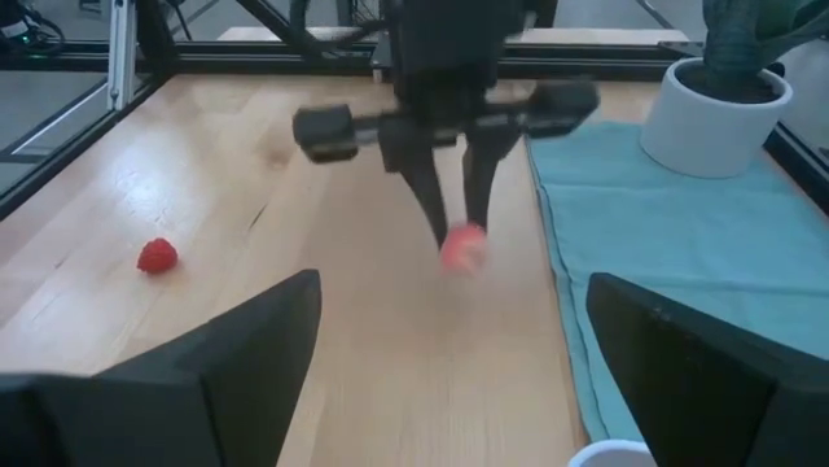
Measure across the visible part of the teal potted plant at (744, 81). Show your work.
Actual size ≈ 8.2 cm
Opposite edges: (696, 57), (786, 103)
Apparent size = √((786 - 696)² + (103 - 57)²) = 101 px
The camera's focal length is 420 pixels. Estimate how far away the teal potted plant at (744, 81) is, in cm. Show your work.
Distance from the camera = focal length · actual size / apparent size = 420 · 8.2 / 101 = 34.1 cm
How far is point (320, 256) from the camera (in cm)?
33.3
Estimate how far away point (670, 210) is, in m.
0.36
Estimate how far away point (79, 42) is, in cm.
62.8
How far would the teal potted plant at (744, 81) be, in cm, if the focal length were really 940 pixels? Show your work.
Distance from the camera = focal length · actual size / apparent size = 940 · 8.2 / 101 = 76.3 cm
